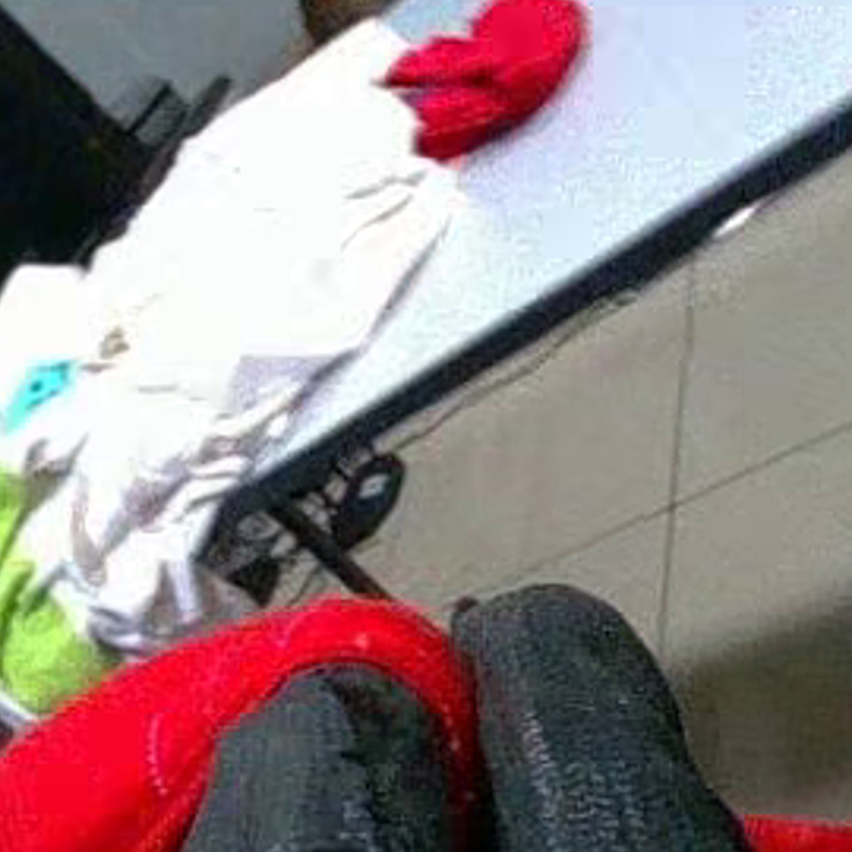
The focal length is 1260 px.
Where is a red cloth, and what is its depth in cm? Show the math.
Position in the image: (484, 80)
Opposite edges: (422, 115), (583, 10)
Span in the image = √((583 - 422)² + (115 - 10)²) = 192 px
Real span ≈ 9.6 cm
Depth = focal length · real span / span in the image = 1260 · 9.6 / 192 = 63.0 cm
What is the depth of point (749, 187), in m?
0.412
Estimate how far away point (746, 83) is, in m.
0.447
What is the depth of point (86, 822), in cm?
9.2
